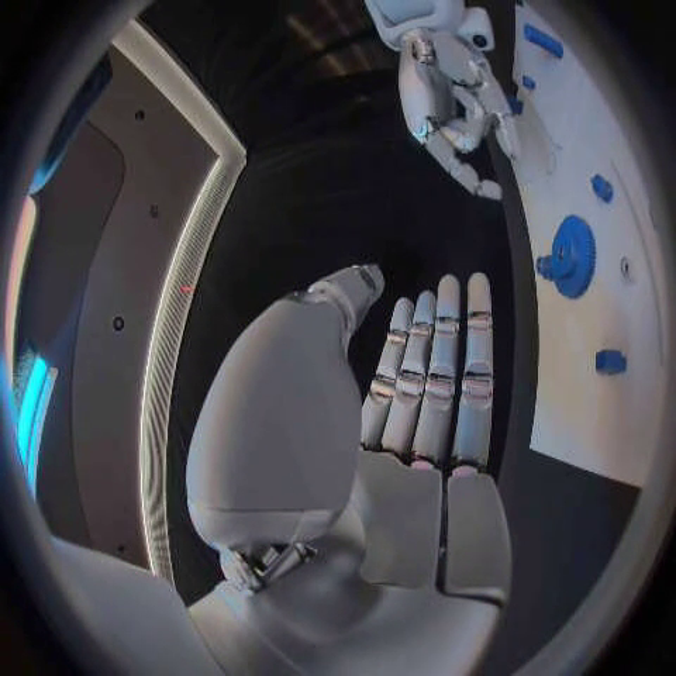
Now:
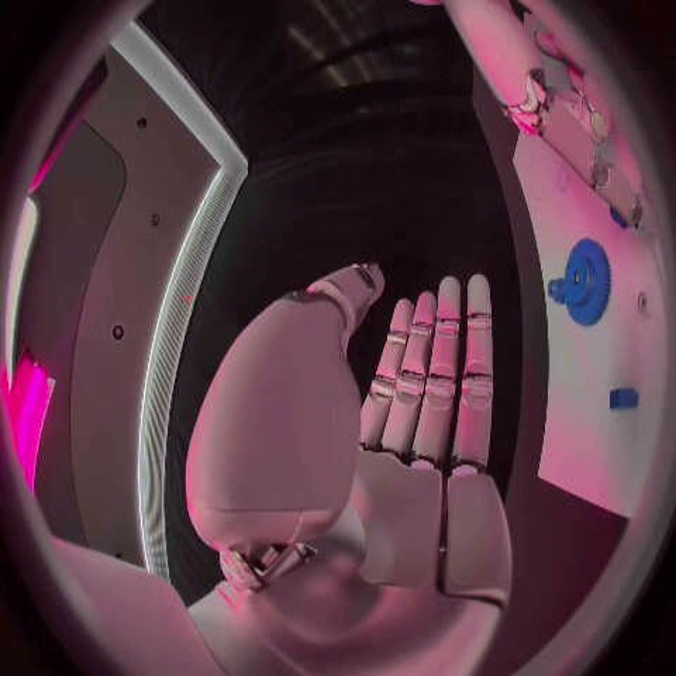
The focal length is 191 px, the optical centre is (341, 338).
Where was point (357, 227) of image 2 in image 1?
[356, 216]
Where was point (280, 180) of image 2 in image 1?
[280, 170]
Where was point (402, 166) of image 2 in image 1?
[401, 157]
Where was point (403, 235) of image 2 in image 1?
[402, 225]
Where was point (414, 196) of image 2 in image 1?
[413, 187]
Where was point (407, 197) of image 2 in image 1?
[406, 188]
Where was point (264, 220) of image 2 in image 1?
[263, 209]
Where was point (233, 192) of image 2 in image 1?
[231, 181]
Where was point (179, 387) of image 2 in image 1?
[179, 378]
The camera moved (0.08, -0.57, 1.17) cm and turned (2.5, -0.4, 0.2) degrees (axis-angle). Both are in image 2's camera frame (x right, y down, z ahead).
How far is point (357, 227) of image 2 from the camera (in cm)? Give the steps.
In image 1: (356, 216)
Lens distortion: too large to triangulate
Estimated depth ≈ 68.4 cm
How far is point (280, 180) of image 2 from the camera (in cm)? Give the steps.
In image 1: (280, 170)
Lens distortion: too large to triangulate
Estimated depth ≈ 99.4 cm
